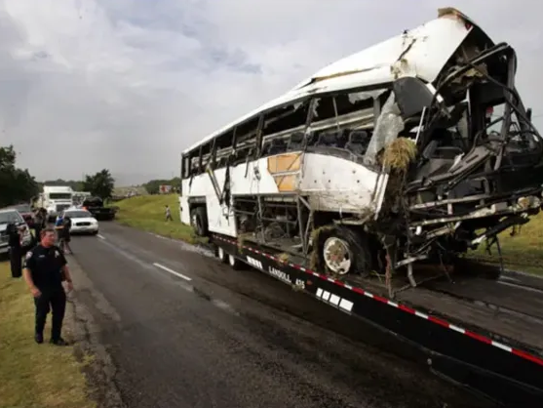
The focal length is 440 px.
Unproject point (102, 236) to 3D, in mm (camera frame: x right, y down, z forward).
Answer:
(-8005, 1551, 20910)

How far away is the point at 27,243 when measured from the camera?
14.1m

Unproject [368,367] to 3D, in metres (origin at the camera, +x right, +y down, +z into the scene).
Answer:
(1.05, 1.76, 4.73)

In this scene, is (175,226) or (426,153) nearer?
(426,153)

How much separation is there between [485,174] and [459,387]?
219 cm

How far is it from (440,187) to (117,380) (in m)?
4.12

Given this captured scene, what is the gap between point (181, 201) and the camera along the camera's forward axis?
595 inches

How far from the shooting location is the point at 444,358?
4.18 metres

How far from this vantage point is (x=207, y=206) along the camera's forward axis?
12.2m

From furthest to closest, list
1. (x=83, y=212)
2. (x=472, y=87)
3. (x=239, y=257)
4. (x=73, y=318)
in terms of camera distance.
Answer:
(x=83, y=212)
(x=239, y=257)
(x=73, y=318)
(x=472, y=87)

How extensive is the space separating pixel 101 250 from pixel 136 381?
473 inches

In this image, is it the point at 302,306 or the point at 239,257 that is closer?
the point at 302,306

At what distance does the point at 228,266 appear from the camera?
11199 millimetres

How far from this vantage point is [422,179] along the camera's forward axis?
5.03 m

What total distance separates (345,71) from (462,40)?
5.79ft

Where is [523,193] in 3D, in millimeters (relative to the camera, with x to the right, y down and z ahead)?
(2766, -112, 4797)

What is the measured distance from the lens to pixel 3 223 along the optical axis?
15699 mm

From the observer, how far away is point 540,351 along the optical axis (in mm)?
3405

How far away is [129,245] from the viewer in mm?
16837

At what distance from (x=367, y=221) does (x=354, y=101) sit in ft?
6.24

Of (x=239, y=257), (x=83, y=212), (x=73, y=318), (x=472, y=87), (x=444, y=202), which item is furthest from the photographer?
(x=83, y=212)

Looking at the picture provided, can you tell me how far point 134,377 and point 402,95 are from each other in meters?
4.49

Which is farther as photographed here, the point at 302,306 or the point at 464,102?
the point at 302,306
